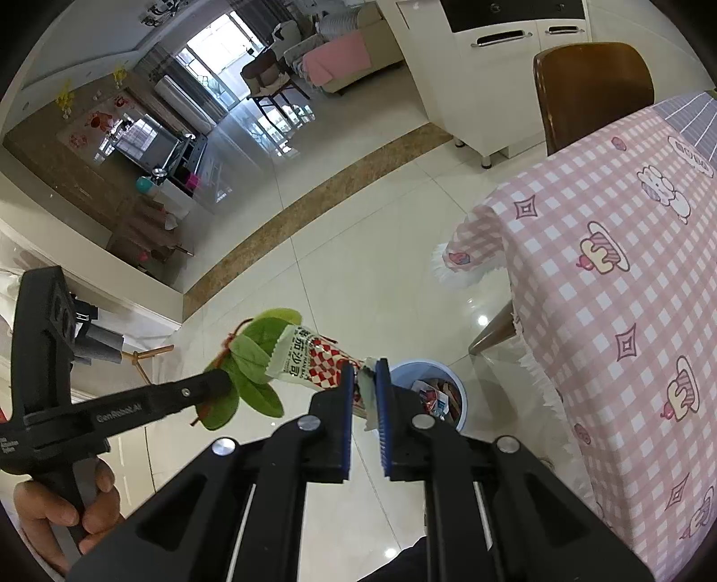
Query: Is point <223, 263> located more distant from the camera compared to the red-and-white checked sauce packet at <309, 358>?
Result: yes
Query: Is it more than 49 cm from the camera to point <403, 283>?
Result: yes
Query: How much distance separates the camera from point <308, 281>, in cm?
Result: About 127.2 cm.
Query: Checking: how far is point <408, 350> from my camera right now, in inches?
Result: Around 37.2 in.
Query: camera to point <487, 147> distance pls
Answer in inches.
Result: Roughly 39.6 in from the viewpoint.
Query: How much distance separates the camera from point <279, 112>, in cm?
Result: About 243.9 cm.
